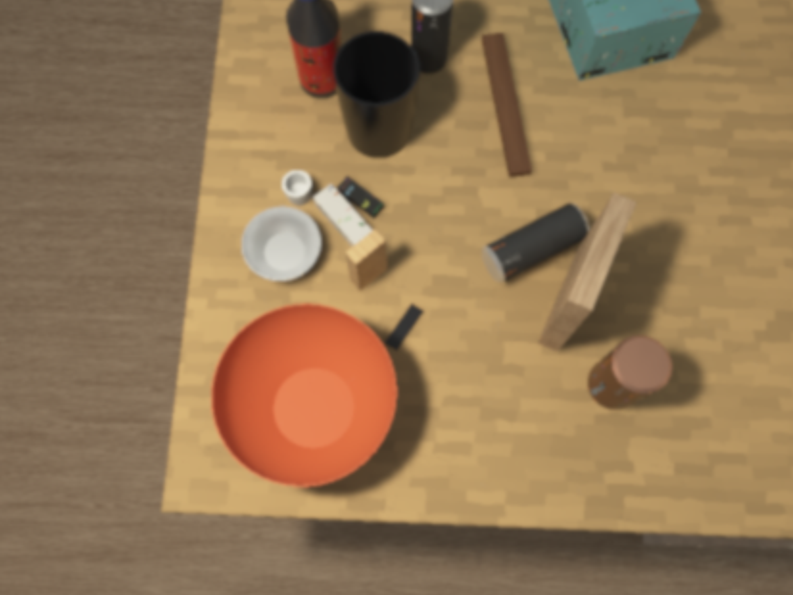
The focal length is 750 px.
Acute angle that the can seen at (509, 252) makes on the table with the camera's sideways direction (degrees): 28
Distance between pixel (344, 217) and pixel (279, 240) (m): 0.092
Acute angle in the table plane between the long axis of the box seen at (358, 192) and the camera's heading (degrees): 50
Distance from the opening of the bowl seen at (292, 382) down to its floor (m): 0.105
